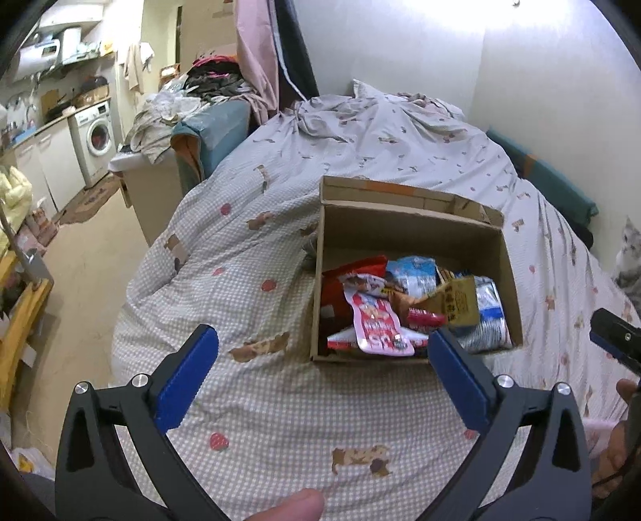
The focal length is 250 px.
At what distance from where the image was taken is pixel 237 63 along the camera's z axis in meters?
0.731

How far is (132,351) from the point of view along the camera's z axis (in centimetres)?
25.7

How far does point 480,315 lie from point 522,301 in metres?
0.264

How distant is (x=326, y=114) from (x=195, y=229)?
3.050 feet

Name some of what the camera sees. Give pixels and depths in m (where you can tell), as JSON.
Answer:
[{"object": "tan packet", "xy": [457, 301], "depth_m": 0.244}, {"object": "cat", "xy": [629, 257]}, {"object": "bed", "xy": [281, 401], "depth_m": 0.244}, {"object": "cluttered chair", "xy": [216, 132], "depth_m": 0.439}, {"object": "open cardboard box", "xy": [409, 219], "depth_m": 0.311}, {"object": "pink packet", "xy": [377, 321], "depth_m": 0.235}]

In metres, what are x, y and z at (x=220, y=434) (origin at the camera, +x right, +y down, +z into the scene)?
(-0.113, 0.197, 0.206)

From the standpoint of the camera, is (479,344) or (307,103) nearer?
(479,344)

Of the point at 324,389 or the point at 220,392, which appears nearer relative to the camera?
the point at 220,392

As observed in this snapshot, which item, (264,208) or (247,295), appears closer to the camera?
(247,295)

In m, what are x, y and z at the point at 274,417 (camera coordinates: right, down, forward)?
(-0.052, 0.175, 0.227)

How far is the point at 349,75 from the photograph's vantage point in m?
1.242

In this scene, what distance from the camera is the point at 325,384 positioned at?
0.266 metres

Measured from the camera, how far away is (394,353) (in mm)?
202

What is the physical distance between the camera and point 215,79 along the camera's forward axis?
2.170 feet

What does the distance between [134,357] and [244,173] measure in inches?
16.49

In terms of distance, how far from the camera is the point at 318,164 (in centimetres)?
65.5

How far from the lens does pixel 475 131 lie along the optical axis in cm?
102.2

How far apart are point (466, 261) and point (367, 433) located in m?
0.325
